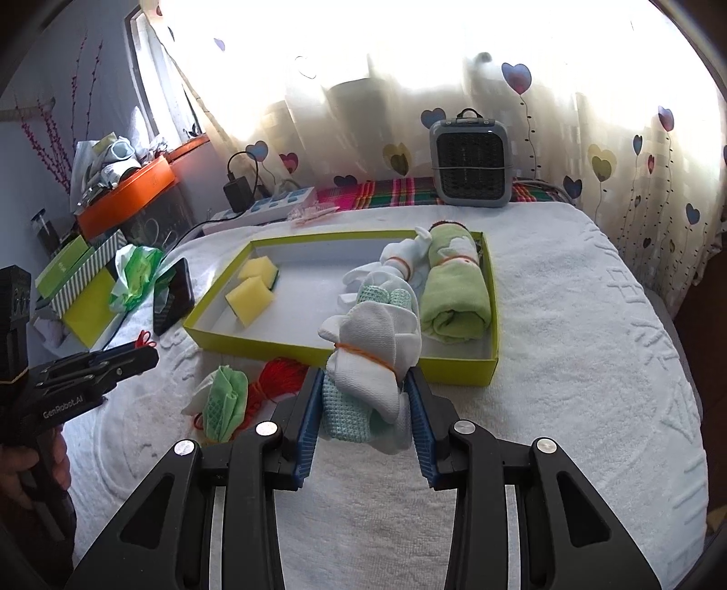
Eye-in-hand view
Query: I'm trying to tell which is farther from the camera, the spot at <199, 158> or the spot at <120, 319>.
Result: The spot at <199, 158>
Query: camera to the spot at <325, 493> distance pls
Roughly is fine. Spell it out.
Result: Fifteen centimetres
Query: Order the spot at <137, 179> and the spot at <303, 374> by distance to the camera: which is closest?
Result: The spot at <303, 374>
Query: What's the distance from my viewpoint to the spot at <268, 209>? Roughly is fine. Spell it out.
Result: Forty-eight centimetres
